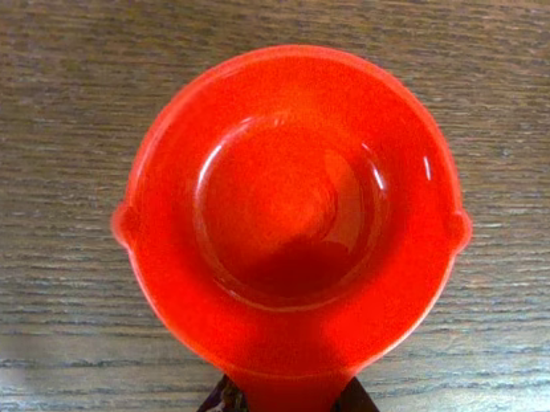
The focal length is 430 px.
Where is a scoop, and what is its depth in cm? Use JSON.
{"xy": [293, 225], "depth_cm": 9.8}
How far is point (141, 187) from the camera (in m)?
0.081
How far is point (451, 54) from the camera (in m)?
0.103
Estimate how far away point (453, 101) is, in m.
0.104
